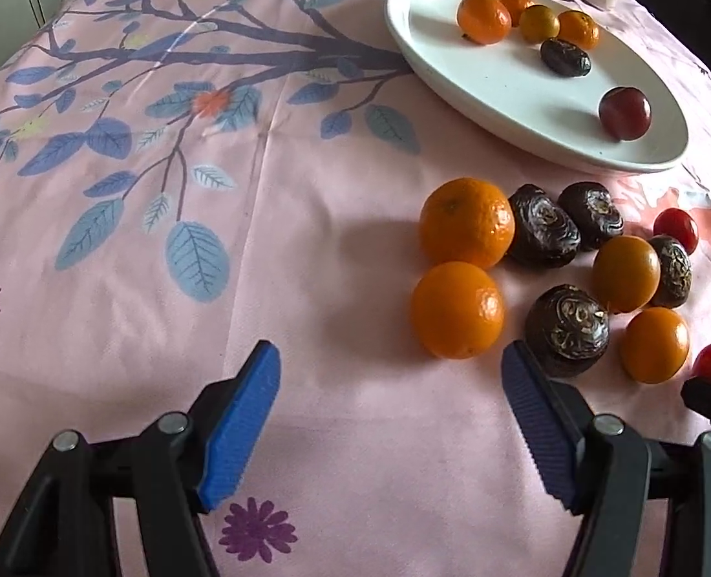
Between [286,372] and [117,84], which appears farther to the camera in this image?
[117,84]

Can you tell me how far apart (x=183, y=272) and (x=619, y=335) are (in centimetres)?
20.5

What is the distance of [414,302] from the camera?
145 millimetres

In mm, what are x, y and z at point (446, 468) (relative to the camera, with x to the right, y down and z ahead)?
(32, 67, 134)

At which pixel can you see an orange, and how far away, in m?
[457, 309], 0.135 m

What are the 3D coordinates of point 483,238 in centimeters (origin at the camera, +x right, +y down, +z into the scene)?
(5.0, -1.9, 14.8)

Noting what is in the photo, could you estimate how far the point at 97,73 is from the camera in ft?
0.73

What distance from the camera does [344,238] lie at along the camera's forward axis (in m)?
0.17

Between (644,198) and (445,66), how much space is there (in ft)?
0.54

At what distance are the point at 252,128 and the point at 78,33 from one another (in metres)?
0.27

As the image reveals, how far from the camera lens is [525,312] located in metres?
0.17

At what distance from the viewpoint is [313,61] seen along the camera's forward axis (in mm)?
233

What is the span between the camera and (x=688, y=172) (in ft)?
0.75

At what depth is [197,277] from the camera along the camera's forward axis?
16.0 cm

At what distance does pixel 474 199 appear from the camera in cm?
14.8

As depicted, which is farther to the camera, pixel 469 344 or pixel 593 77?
pixel 593 77

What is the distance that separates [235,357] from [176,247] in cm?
5.8

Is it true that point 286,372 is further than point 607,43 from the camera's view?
No
